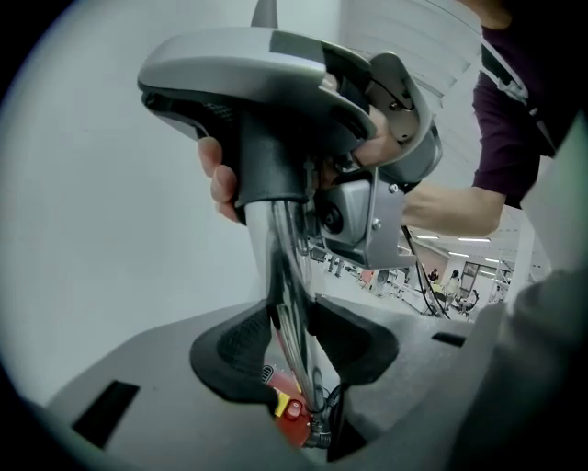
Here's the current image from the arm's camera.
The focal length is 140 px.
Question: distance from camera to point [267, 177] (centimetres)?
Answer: It's about 7.7 cm away.

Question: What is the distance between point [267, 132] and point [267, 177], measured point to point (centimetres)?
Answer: Around 2.8 cm, point to point.

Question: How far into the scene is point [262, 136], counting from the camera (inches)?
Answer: I'd say 2.8 in.

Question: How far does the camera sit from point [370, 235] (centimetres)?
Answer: Maybe 8.0 cm.

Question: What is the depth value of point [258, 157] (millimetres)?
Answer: Maybe 74 mm.

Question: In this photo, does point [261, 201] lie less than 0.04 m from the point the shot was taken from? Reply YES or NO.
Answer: NO

